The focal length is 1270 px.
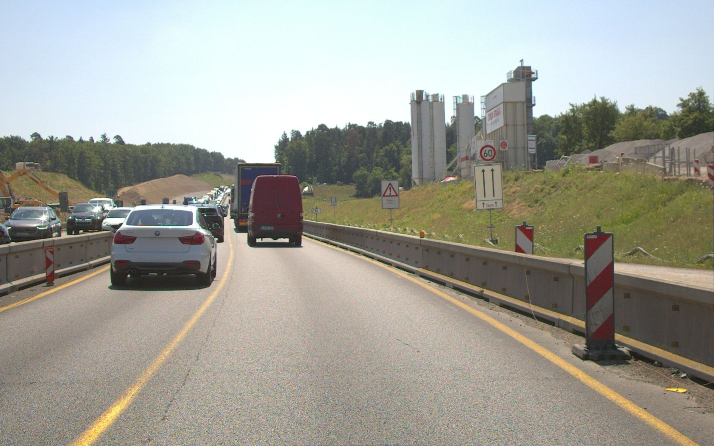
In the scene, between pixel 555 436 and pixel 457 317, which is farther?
pixel 457 317

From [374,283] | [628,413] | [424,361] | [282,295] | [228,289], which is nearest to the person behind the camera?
[628,413]

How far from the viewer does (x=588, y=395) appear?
10.1 m

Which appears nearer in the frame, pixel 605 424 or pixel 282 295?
pixel 605 424

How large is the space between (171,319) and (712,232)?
2834 centimetres

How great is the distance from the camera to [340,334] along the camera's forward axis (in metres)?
14.8

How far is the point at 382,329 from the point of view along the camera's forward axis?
15.4 metres

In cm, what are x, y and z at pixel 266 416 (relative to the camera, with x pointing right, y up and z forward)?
(-63, -142, 919)

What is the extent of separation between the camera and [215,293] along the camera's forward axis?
21.4 metres

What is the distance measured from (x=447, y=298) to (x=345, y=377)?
911 cm

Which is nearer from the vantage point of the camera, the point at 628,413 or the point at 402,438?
the point at 402,438

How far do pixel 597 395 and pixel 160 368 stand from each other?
163 inches

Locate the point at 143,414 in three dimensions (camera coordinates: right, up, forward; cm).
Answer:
(-153, -141, 925)

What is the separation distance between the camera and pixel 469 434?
8.58 metres

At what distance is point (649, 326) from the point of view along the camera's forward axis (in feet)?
41.0

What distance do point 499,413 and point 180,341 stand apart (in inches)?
218

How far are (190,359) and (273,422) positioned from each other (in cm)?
386

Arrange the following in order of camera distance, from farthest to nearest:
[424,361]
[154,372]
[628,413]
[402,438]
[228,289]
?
1. [228,289]
2. [424,361]
3. [154,372]
4. [628,413]
5. [402,438]

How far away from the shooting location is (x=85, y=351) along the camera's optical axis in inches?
515

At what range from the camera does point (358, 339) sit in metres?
14.3

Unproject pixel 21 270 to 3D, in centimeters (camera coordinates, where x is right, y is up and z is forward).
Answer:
(-559, -86, 2135)

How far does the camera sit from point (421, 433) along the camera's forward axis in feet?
28.0

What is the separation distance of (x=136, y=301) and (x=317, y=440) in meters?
11.7
